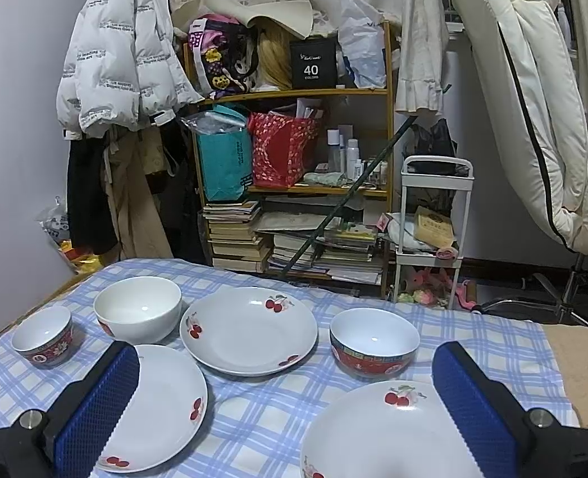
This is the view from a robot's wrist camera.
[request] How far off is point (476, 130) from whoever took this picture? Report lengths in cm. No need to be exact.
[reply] 112 cm
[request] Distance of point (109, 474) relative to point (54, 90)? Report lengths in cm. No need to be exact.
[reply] 143 cm
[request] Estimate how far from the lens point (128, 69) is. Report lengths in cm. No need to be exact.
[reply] 86 cm
